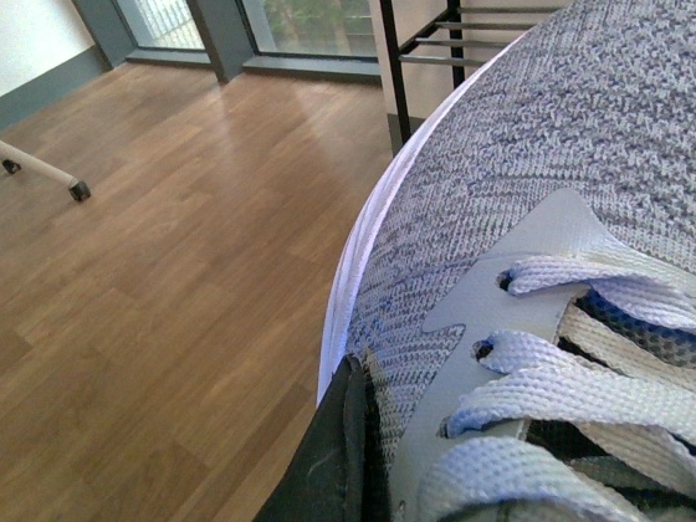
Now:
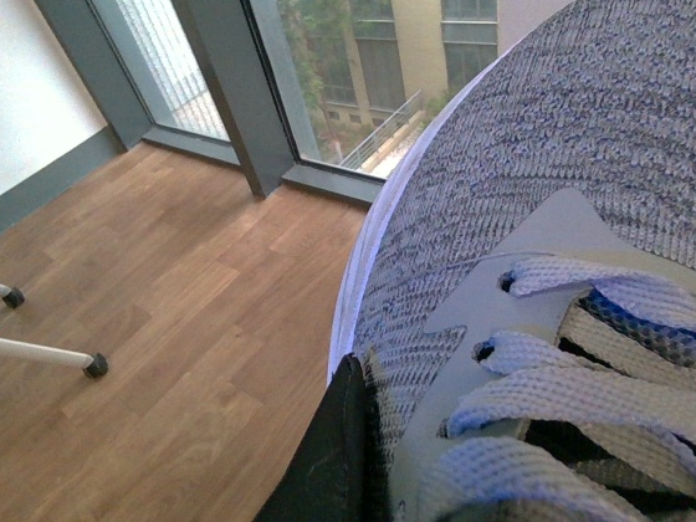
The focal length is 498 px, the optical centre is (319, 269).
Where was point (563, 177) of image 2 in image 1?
moved
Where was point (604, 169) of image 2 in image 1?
moved
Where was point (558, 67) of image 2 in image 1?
moved
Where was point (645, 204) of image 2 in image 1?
moved
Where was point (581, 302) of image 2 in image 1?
on the gripper
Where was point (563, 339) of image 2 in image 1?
on the gripper
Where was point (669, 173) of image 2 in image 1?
moved
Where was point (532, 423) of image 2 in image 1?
on the gripper
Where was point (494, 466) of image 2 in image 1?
on the gripper
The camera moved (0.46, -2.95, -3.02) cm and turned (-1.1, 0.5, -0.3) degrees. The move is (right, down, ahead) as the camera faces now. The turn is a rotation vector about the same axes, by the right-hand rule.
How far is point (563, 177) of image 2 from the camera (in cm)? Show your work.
Same point in image 1: it moved, so can't triangulate
Depth by eye ~ 10.1 cm
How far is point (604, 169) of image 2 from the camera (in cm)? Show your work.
Same point in image 1: it moved, so can't triangulate
Depth by eye ~ 9.8 cm
